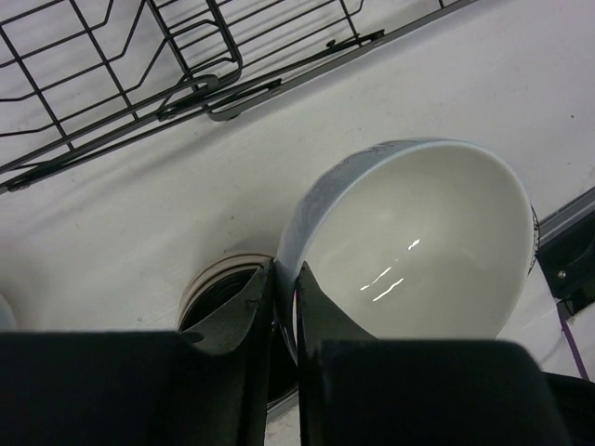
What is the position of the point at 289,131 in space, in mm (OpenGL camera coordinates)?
(-14, 92, -354)

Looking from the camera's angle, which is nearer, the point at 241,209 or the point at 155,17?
the point at 155,17

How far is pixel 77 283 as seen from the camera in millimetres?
335

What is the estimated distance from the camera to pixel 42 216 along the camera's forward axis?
1.051 ft

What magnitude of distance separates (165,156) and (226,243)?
0.327ft

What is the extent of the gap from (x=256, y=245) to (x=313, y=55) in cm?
19.1

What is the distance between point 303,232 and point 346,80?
0.272 m

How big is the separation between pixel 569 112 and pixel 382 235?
14.77 inches

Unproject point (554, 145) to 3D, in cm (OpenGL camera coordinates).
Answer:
(29.3, 9.4, -41.8)

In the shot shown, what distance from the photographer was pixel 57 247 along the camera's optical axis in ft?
1.071

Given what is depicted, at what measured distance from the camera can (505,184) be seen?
158 millimetres

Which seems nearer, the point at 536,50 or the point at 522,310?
the point at 536,50

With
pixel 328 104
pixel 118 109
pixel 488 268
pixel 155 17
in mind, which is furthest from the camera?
pixel 328 104

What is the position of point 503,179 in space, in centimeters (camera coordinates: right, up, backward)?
(8.7, 2.0, -15.7)

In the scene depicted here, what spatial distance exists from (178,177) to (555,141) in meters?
0.423

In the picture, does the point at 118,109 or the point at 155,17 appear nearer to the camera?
the point at 155,17

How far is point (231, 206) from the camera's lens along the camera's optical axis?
1.159ft

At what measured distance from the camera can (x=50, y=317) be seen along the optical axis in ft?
1.096

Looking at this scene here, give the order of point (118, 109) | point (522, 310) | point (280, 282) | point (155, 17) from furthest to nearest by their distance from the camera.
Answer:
1. point (522, 310)
2. point (118, 109)
3. point (155, 17)
4. point (280, 282)

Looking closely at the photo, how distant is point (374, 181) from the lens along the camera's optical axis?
176 millimetres

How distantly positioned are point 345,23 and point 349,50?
0.083ft

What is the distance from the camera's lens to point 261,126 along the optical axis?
13.70 inches

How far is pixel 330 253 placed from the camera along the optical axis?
188 millimetres
